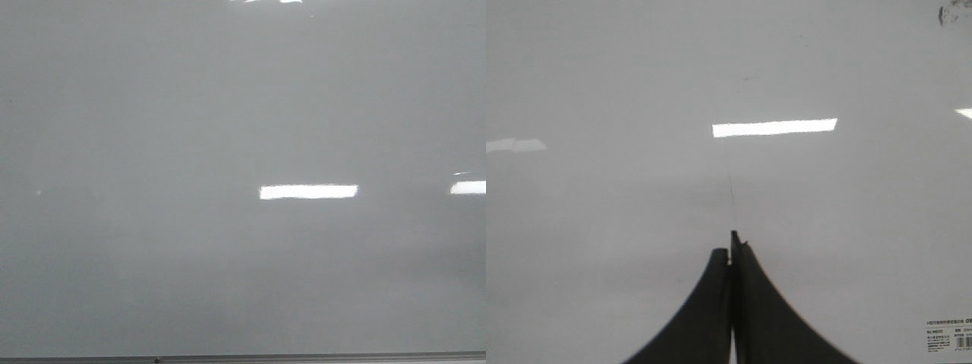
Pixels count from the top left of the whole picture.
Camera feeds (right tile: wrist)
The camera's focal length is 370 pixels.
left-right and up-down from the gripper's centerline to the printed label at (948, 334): Right by 6.5 inches / down by 5.7 inches
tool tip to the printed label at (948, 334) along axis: 5.1 inches
